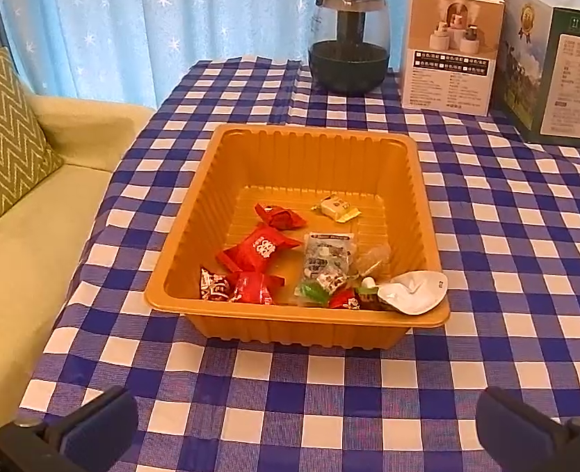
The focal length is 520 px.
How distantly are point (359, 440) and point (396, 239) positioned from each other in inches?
8.19

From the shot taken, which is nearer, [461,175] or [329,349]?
[329,349]

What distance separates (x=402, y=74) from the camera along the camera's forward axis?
2.486 feet

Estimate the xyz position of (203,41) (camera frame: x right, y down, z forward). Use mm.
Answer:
(-206, -461, 1161)

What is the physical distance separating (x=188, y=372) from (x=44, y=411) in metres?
0.12

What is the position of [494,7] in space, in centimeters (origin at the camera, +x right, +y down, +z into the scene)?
(28.3, -32.5, 64.1)

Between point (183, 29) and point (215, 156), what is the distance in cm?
76.5

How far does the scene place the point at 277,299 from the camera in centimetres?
44.3

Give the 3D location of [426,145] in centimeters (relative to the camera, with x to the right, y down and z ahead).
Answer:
(17.7, -11.9, 65.7)

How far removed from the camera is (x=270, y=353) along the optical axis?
40.2 centimetres

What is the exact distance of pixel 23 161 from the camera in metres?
1.16

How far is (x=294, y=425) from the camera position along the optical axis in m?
0.35

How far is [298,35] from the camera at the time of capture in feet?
3.49

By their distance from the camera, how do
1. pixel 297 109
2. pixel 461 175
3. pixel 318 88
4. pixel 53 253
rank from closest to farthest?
pixel 461 175 → pixel 297 109 → pixel 318 88 → pixel 53 253

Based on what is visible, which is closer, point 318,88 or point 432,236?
point 432,236

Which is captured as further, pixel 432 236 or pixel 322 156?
pixel 322 156

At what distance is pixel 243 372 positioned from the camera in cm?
38.6

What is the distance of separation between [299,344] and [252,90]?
51.0 cm

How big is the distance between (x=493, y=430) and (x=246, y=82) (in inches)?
30.81

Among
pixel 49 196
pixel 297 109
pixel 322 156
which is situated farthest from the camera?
pixel 49 196

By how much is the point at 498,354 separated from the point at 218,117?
0.50 meters

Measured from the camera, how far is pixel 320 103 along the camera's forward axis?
29.89 inches

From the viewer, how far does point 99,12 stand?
119.8 cm
